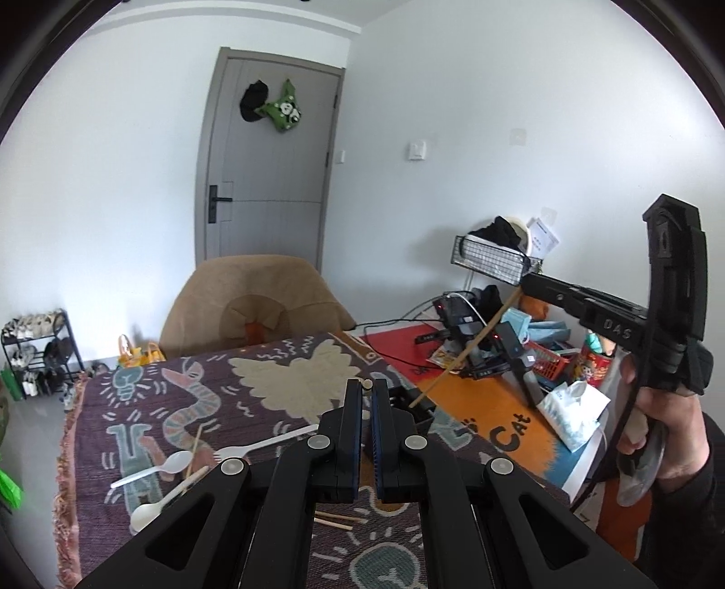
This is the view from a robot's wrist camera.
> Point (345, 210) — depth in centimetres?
163.2 cm
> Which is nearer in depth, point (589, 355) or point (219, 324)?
point (589, 355)
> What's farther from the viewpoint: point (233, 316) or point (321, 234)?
point (321, 234)
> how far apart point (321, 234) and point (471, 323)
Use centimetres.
149.5 cm
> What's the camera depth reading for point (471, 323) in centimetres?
65.1 cm
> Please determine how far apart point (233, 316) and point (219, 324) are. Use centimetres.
4.8 cm
